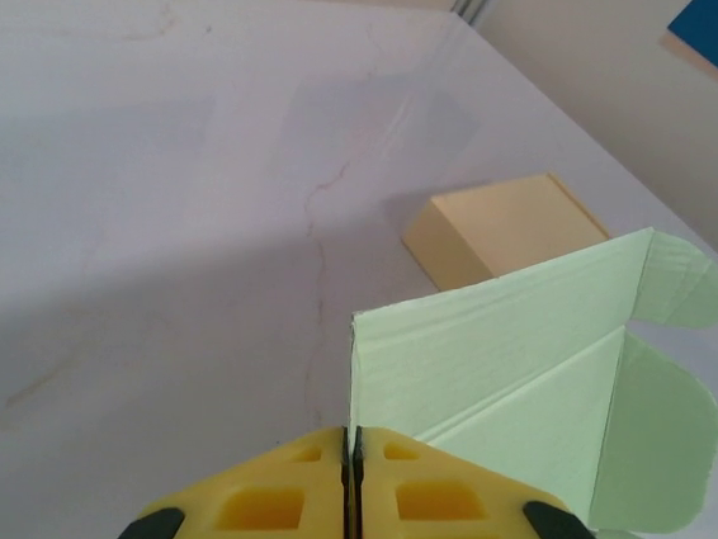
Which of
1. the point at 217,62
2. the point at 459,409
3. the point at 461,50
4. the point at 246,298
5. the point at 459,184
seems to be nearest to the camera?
the point at 459,409

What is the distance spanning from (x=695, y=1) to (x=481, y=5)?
0.866 ft

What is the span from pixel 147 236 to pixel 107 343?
0.06m

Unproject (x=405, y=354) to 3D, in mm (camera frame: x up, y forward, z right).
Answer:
(-18, 107, 10)

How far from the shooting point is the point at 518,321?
0.447 feet

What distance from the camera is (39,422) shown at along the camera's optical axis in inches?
7.01

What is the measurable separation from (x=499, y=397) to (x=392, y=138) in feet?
1.01

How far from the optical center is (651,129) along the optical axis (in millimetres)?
651

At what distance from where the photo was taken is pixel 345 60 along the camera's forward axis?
462 millimetres

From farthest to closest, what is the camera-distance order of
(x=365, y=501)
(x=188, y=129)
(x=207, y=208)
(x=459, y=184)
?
(x=459, y=184) → (x=188, y=129) → (x=207, y=208) → (x=365, y=501)

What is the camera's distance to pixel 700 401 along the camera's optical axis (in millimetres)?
188

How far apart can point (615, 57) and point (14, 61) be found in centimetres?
66.9

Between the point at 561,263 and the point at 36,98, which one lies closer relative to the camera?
the point at 561,263

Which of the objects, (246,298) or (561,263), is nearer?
(561,263)

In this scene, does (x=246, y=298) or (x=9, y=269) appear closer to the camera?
(x=9, y=269)

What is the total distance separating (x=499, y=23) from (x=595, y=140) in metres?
0.24

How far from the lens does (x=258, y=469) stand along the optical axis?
0.242ft

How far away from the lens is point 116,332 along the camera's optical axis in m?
0.21

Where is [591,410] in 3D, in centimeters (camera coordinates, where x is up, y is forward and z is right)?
(-5.4, 19.2, 8.9)

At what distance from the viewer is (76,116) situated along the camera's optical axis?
0.28 m

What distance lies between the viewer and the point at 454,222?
0.996ft

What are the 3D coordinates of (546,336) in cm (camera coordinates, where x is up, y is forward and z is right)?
(-2.0, 15.1, 5.6)

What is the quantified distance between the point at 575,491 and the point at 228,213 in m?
0.22
